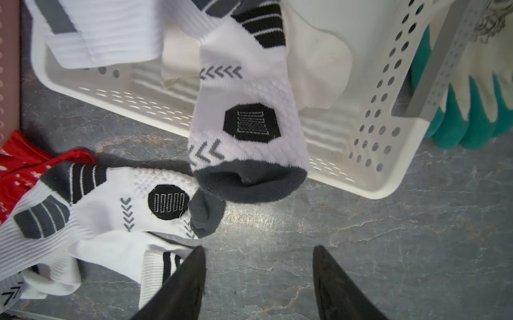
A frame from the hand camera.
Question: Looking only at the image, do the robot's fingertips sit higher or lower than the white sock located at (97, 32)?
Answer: lower

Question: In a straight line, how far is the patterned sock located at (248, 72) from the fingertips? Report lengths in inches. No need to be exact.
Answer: 5 in

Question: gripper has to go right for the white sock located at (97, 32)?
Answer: no

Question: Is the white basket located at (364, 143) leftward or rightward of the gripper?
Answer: right

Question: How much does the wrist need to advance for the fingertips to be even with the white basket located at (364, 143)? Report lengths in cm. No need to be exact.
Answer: 10 cm

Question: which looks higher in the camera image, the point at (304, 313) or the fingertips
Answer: the fingertips

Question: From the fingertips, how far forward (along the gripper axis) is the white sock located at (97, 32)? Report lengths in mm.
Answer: 92 mm

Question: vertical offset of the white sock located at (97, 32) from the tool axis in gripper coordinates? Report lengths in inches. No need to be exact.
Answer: up: 4 in

